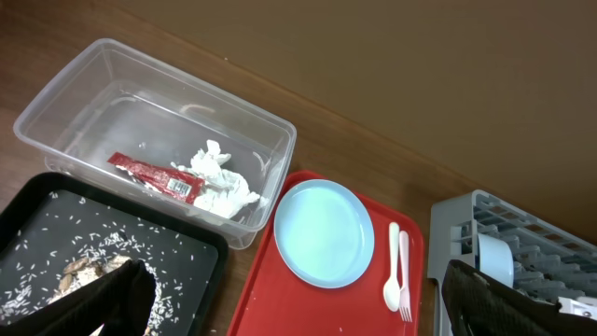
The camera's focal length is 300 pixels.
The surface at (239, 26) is 8.4 cm above the table.
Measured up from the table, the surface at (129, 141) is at 0.0 cm.
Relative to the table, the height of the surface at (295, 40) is 11.2 cm.
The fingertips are 38.8 cm off the table.
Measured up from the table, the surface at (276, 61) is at 4.9 cm.
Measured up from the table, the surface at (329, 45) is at 13.7 cm.
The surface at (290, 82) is 1.7 cm above the table.
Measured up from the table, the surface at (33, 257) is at 0.0 cm.
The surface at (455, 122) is 11.6 cm above the table.
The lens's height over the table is 48.3 cm.
